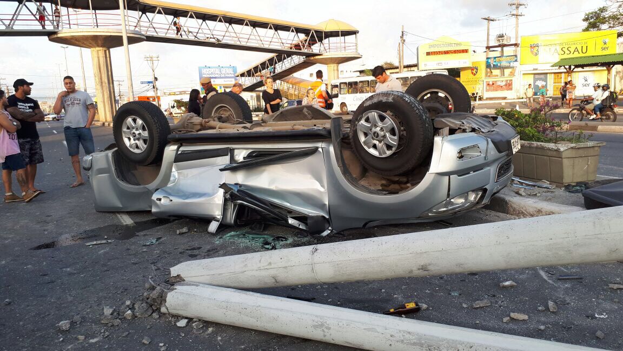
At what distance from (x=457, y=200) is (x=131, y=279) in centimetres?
253

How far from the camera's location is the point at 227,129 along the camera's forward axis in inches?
173

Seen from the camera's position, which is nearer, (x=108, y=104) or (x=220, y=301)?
(x=220, y=301)

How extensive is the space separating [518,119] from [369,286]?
410 cm

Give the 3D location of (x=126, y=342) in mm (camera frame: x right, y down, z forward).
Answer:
(-995, 899, 2334)

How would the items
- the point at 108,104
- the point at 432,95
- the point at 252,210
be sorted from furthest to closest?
the point at 108,104
the point at 432,95
the point at 252,210

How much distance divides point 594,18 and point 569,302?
47779 millimetres

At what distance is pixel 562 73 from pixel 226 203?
139 feet

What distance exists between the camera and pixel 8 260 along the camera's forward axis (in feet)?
12.1

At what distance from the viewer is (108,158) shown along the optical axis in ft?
16.1

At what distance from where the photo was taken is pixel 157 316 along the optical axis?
2.57m

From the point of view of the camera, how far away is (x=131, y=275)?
321 centimetres

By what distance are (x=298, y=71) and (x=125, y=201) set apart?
38.7 metres

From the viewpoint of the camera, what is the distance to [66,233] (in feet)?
14.7

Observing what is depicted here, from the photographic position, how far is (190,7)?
3017 cm

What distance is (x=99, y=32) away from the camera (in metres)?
25.7

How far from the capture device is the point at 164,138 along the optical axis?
449cm

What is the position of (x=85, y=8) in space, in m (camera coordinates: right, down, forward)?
(-14.74, -10.86, 28.20)

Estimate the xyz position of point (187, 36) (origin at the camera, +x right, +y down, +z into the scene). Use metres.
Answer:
(-8.58, -9.63, 30.08)

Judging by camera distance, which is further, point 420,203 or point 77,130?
point 77,130

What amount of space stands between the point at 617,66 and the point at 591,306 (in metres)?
44.3

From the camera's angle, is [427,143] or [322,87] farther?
[322,87]

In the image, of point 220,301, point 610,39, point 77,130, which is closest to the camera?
point 220,301
